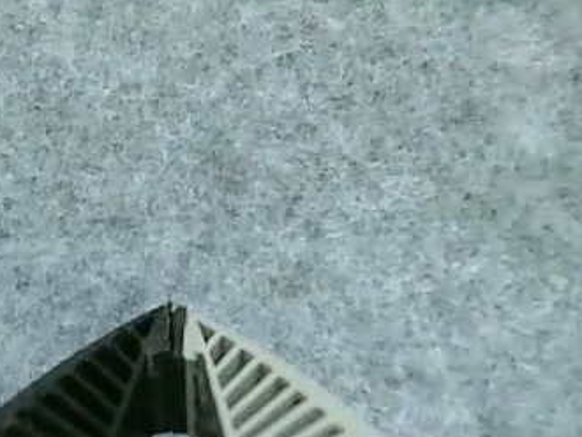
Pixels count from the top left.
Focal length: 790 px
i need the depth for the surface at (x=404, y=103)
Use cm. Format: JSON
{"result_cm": 14.2}
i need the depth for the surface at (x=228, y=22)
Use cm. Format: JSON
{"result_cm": 14.3}
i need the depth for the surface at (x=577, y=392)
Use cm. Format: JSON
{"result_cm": 13.7}
